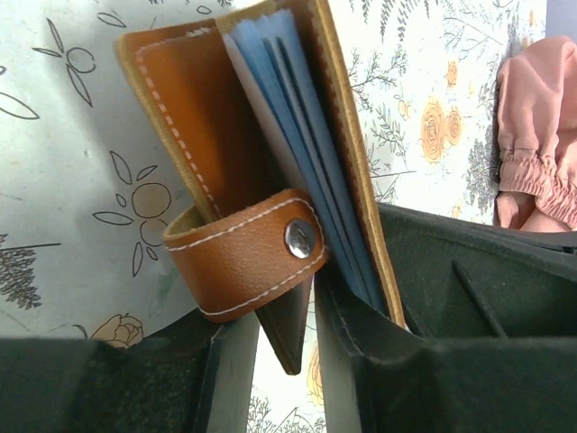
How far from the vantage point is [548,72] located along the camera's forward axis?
14.13 inches

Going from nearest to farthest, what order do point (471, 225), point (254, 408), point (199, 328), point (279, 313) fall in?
point (199, 328) → point (279, 313) → point (471, 225) → point (254, 408)

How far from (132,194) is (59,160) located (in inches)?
0.84

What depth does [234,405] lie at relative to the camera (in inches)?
3.34

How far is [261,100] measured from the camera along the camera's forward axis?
0.085 meters

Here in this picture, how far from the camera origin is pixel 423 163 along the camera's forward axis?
0.260 meters

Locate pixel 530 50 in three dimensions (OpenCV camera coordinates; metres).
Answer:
(0.243, -0.166, 0.383)

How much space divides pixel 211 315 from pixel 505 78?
1.297ft

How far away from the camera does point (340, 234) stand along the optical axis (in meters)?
0.098

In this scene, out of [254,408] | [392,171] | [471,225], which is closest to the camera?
[471,225]

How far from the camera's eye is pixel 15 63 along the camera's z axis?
0.092 metres

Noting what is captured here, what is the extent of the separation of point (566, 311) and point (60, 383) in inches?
5.36

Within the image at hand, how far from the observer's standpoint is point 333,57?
0.082m

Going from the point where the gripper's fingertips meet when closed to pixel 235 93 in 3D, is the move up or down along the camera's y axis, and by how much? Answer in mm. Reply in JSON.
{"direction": "up", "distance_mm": 51}

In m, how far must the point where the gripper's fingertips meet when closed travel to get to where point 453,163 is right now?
0.209

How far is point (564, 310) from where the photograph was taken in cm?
11.7

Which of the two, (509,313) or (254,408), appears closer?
(509,313)

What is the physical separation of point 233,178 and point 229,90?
22mm

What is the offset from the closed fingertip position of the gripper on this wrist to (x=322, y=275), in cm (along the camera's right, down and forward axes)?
(1.1, -0.2, -2.8)

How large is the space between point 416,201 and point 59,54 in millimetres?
215

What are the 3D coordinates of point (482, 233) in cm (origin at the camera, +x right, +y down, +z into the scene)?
(6.2, 0.5, 12.2)

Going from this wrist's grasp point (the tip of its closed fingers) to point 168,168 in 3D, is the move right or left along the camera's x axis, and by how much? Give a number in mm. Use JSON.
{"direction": "left", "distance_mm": 38}

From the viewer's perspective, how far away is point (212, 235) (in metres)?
0.081

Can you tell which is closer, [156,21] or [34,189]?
[34,189]

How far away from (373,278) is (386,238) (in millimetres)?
22

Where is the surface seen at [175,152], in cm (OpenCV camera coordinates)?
(-2.5, -1.4, 8.7)

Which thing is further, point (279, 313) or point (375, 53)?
point (375, 53)
